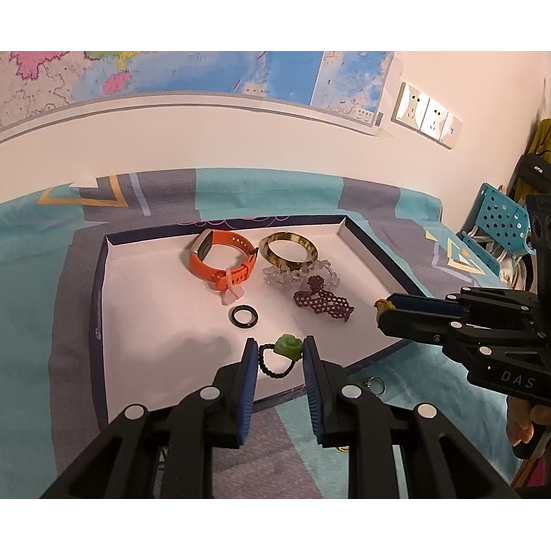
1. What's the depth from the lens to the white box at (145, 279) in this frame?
0.210m
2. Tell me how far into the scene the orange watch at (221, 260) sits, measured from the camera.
0.253m
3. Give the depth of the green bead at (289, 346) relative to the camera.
0.124m
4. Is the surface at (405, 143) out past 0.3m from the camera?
yes
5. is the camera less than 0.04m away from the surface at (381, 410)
no
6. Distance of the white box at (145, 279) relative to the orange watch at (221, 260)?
0.079m
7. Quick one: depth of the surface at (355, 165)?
0.422m
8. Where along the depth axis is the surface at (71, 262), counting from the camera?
0.200m
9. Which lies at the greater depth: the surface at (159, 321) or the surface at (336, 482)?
the surface at (159, 321)
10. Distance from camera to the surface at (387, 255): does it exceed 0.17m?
yes
